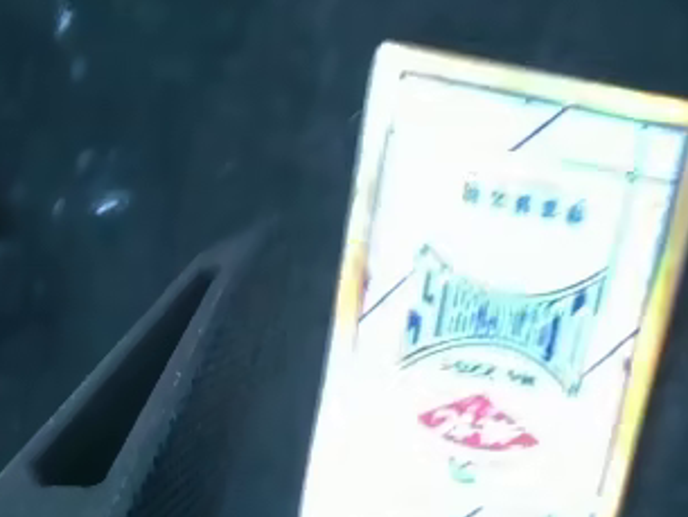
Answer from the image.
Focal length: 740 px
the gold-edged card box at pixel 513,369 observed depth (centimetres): 12.9
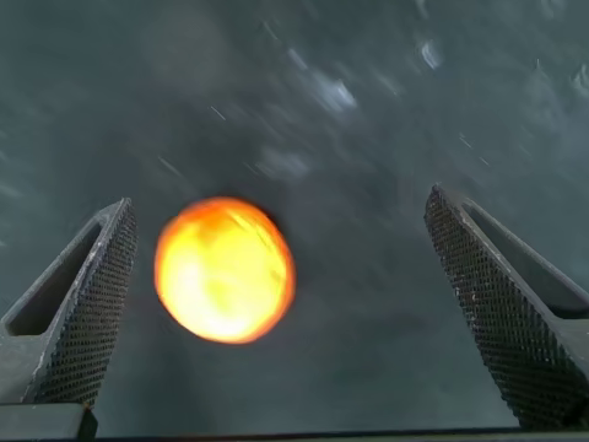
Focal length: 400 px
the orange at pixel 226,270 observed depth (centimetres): 18.0
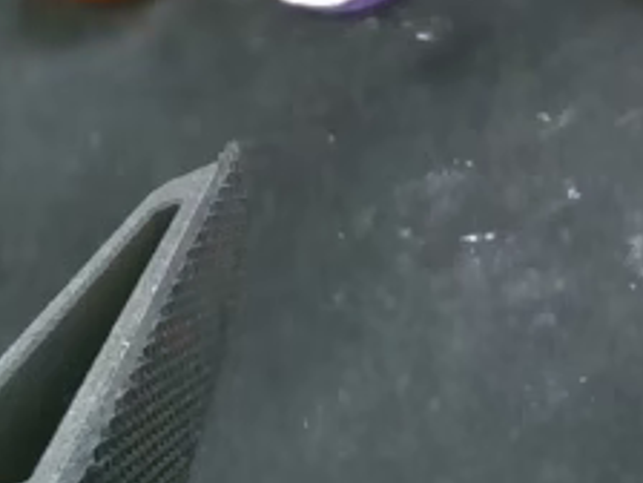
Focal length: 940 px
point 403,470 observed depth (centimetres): 27.7
